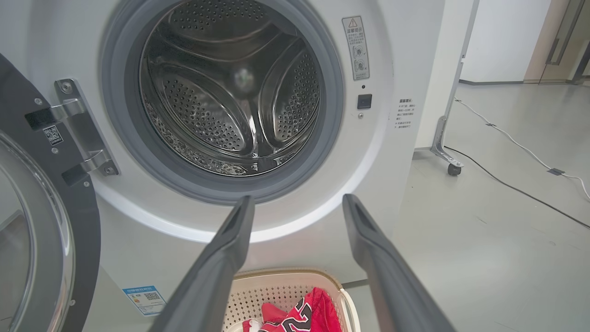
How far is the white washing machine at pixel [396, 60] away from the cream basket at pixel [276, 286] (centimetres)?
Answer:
I'd say 43.7 centimetres.
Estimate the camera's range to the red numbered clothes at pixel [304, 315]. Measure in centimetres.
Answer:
41.3 centimetres from the camera.
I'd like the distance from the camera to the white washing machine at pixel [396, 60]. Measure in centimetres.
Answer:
Roughly 28.2 centimetres from the viewpoint.
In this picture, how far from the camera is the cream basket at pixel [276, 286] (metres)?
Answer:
I'd estimate 0.451 metres.
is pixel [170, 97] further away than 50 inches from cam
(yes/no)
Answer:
No
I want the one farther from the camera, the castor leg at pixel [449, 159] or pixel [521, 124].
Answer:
Pixel [521, 124] is further away.
